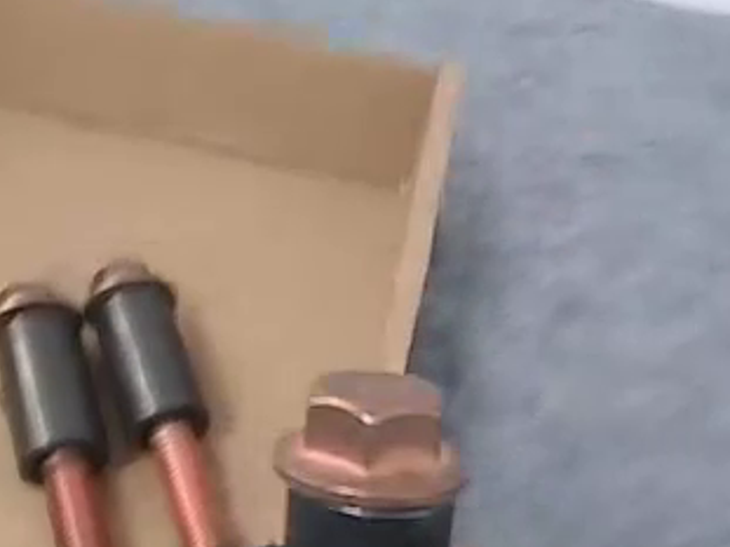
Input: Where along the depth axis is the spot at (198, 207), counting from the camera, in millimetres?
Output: 325 millimetres
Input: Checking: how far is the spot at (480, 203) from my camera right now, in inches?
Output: 13.3 inches
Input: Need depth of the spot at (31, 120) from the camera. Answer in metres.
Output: 0.345 metres
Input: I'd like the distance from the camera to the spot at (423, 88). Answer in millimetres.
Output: 305 millimetres
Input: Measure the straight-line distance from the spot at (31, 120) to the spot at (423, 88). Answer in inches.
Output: 5.0 inches
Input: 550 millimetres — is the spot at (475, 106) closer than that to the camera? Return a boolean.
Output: true
